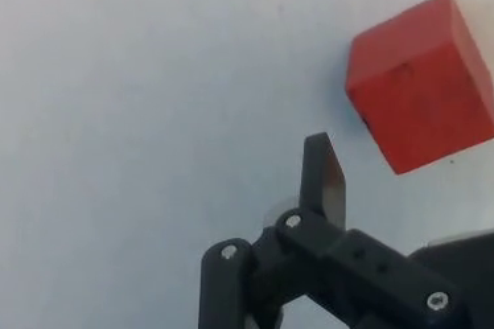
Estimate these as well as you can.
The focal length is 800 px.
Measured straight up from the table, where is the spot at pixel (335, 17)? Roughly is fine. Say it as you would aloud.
Zero centimetres.
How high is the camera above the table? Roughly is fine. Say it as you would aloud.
Thirty-four centimetres.
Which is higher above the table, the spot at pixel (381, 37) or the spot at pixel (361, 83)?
The spot at pixel (361, 83).
